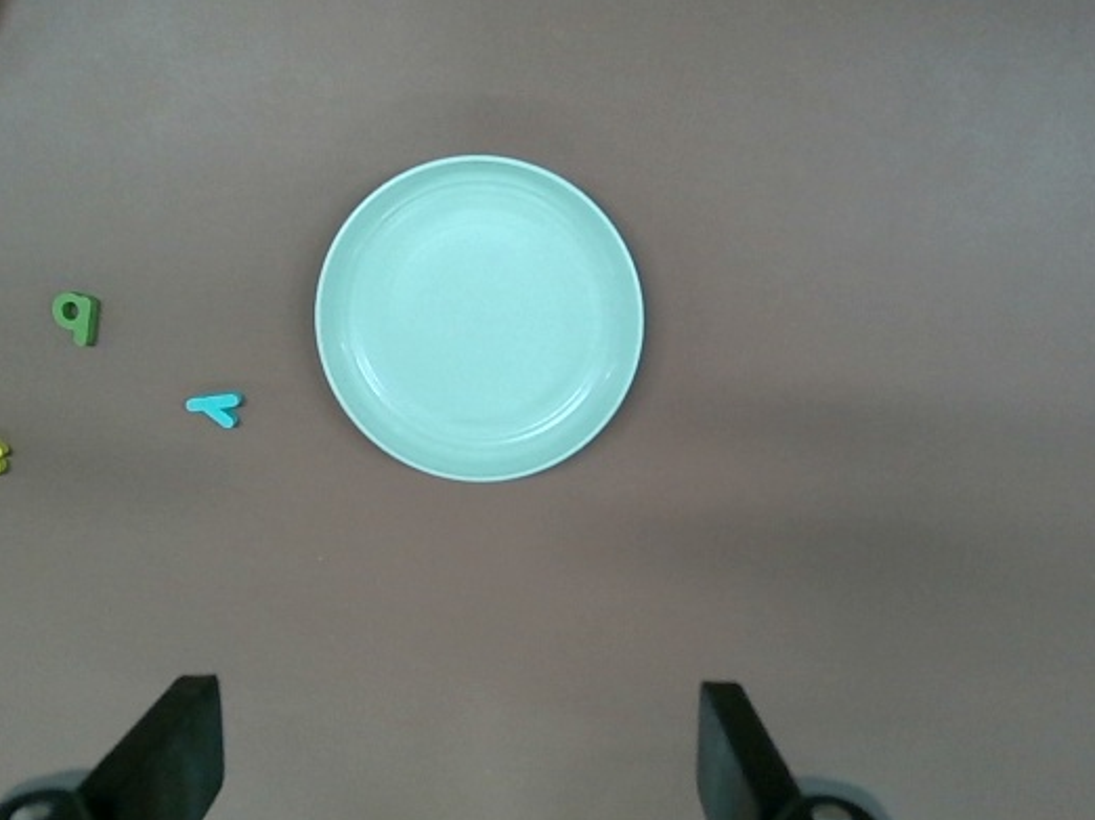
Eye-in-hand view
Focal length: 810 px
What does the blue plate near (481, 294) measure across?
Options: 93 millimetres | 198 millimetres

198 millimetres

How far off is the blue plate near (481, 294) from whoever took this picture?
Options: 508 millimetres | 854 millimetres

508 millimetres

